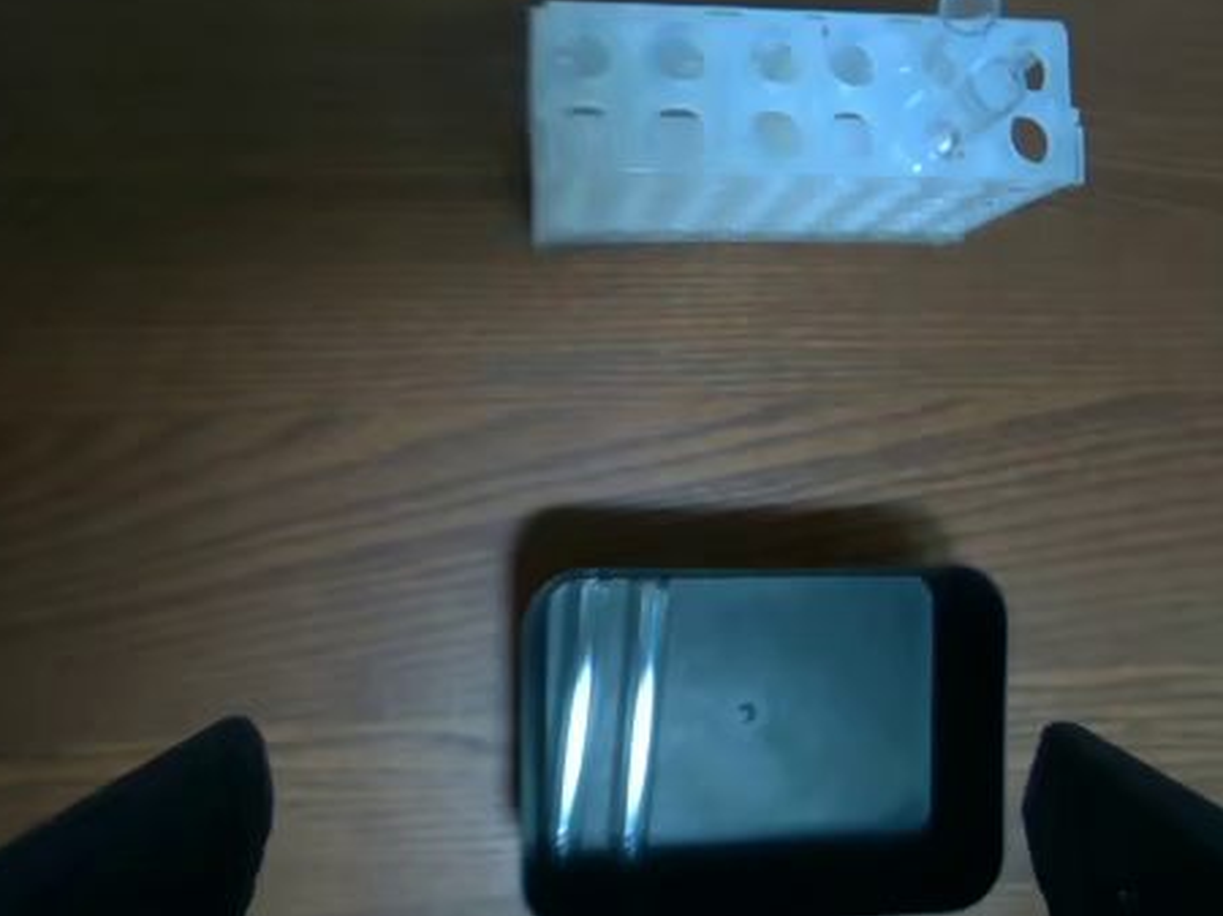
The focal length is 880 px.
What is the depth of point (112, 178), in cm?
32.6
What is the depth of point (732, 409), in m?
0.362
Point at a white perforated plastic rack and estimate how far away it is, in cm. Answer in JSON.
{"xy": [743, 123], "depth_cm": 27.3}
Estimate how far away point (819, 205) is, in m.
0.314
